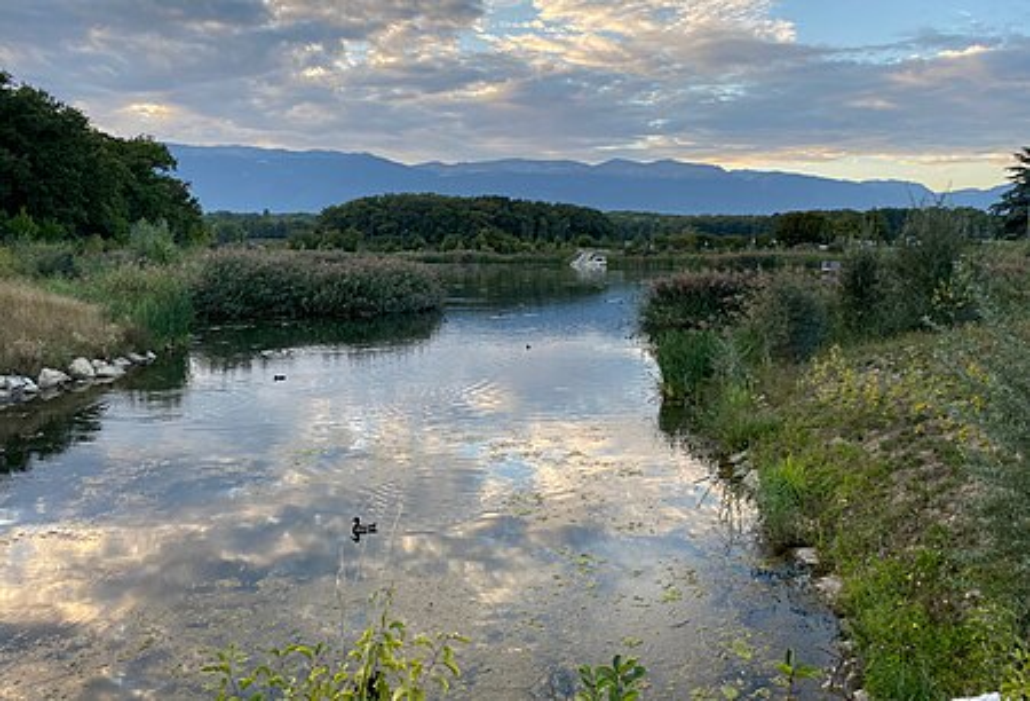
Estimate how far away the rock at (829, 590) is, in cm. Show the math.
Endpoints: (830, 574), (830, 605)
Physical size ≈ 21.9 cm
Apparent size = 605 - 574 = 31 px
Focal length ≈ 900 px
Distance = focal length · physical size / apparent size = 900 · 21.9 / 31 = 635.8 cm
